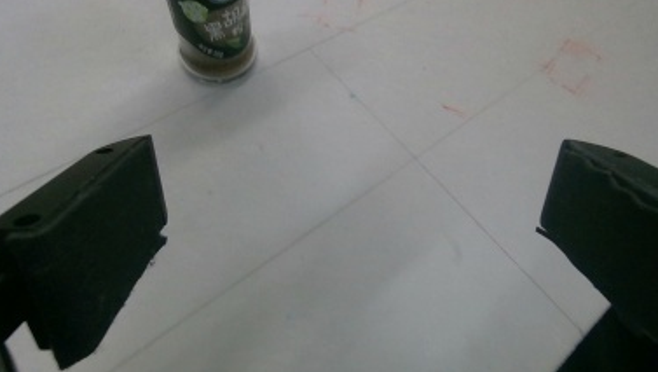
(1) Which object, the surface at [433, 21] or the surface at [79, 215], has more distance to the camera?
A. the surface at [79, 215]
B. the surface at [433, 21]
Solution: B. the surface at [433, 21]
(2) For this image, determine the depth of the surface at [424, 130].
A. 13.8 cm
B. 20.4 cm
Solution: B. 20.4 cm
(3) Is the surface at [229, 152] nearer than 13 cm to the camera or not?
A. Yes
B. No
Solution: B. No
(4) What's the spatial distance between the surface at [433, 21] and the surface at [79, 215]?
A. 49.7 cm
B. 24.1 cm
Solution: B. 24.1 cm
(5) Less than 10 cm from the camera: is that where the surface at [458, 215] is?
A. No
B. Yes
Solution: A. No
